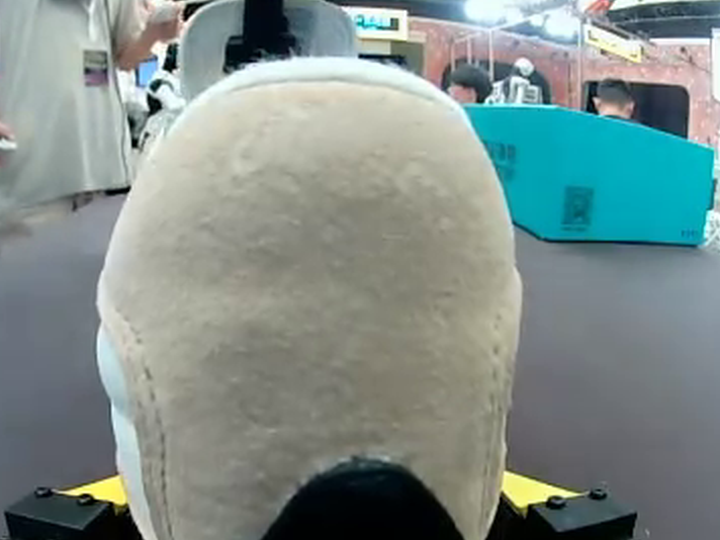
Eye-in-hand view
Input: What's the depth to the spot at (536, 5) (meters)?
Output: About 5.328 meters.
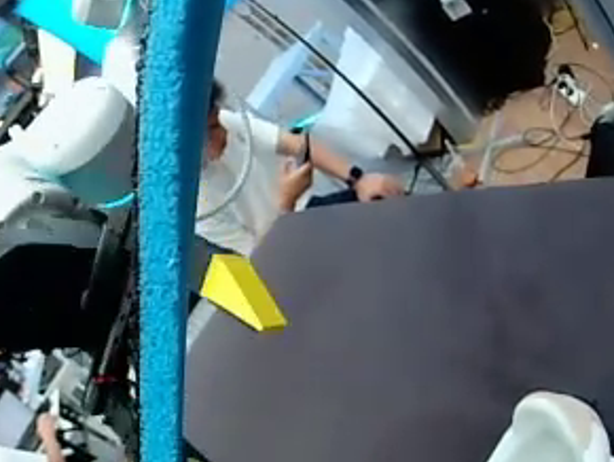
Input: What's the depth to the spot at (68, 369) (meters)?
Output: About 2.200 meters.
